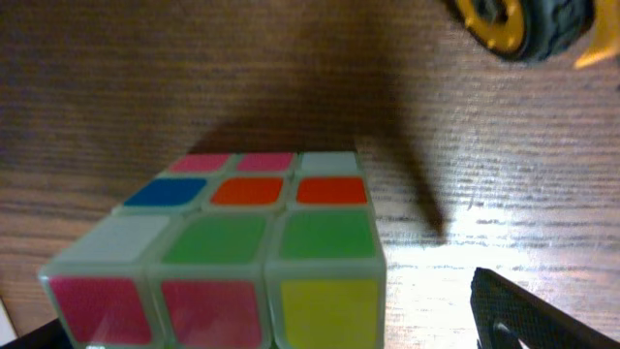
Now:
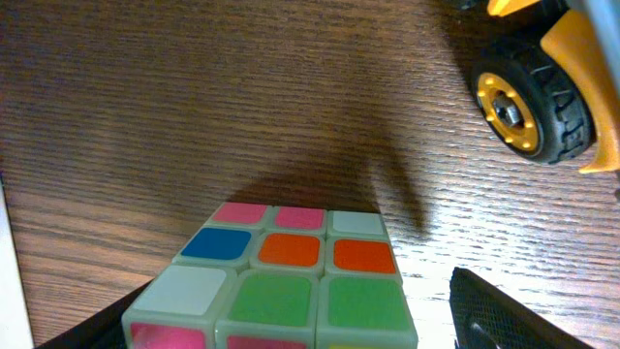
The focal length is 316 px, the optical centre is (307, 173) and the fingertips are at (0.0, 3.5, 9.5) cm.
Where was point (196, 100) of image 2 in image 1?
[135, 38]
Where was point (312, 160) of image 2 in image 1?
[274, 98]
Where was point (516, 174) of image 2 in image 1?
[505, 93]
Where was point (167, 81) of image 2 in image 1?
[98, 18]
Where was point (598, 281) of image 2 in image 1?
[598, 207]
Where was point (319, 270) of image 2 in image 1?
[278, 208]
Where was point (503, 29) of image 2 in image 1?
out of view
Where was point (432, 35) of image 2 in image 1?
out of view
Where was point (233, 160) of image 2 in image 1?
[188, 106]
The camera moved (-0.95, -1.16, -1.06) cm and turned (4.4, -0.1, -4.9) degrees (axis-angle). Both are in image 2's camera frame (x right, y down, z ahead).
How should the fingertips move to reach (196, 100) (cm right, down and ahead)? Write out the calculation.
In image 1: (135, 38)
Lens distortion: small
Corrected for the turn = (135, 38) rotated by (-4.4, 0.1, 4.9) degrees = (152, 52)
Disparity in y = 52 - 100 = -48 px
Pixels from centre = 52 - 173 = -121 px
Depth = (focal length * move down - pixels from centre * move ahead) / disparity = (316 * (-1.16) - (-121) * (-1.06)) / (-48) = (-366.56 - 128.26) / (-48) = -494.82 / (-48) = 10.3 cm
Right of the camera = (x - centre x) * depth / focal length = (196 - 307) * 10.3 / 316 = -3.6 cm
Down from the camera = (y - centre y) * depth / focal length = (100 - 173) * 10.3 / 316 = -2.4 cm
Offset = (right, down, depth) - fingertips = (-3.6, -2.4, 10.3) - (0.0, 3.5, 9.5) = (-3.6, -5.9, 0.8) cm
Between the fingers? no
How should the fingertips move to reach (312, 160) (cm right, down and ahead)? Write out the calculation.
In image 1: (274, 98)
Lens distortion: small
Corrected for the turn = (274, 98) rotated by (-4.4, 0.1, 4.9) degrees = (280, 121)
Disparity in y = 121 - 160 = -39 px
Pixels from centre = 121 - 173 = -52 px
Depth = (focal length * move down - pixels from centre * move ahead) / disparity = (316 * (-1.16) - (-52) * (-1.06)) / (-39) = (-366.56 - 55.12) / (-39) = -421.68 / (-39) = 10.8 cm
Right of the camera = (x - centre x) * depth / focal length = (312 - 307) * 10.8 / 316 = 0.2 cm
Down from the camera = (y - centre y) * depth / focal length = (160 - 173) * 10.8 / 316 = -0.4 cm
Offset = (right, down, depth) - fingertips = (0.2, -0.4, 10.8) - (0.0, 3.5, 9.5) = (0.2, -3.9, 1.3) cm
Between the fingers? no
